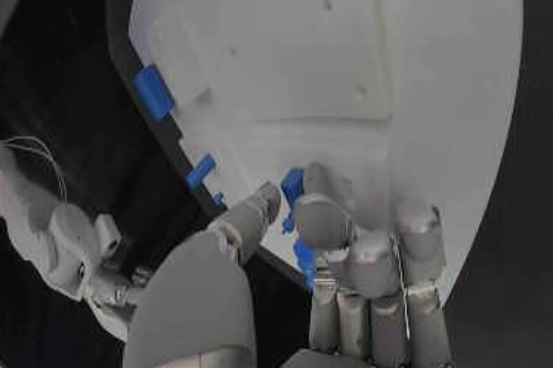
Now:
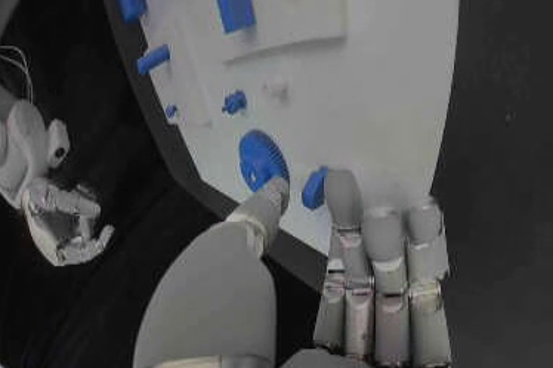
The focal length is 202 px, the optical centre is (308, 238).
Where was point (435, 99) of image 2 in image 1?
[453, 272]
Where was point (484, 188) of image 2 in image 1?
[483, 307]
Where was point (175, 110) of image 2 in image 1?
[222, 195]
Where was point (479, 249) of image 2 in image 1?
[480, 332]
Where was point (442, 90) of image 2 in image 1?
[458, 269]
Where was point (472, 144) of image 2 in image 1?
[477, 287]
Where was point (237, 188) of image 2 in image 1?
[285, 254]
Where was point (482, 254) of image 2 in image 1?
[483, 335]
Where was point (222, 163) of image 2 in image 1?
[270, 237]
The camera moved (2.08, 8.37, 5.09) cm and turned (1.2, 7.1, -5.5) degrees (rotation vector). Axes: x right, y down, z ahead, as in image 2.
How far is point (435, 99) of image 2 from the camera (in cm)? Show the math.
Same point in image 1: (453, 272)
Lens distortion: too large to triangulate
Estimated depth ≈ 7.7 cm
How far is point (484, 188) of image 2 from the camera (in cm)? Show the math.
Same point in image 1: (483, 307)
Lens distortion: too large to triangulate
Estimated depth ≈ 8.8 cm
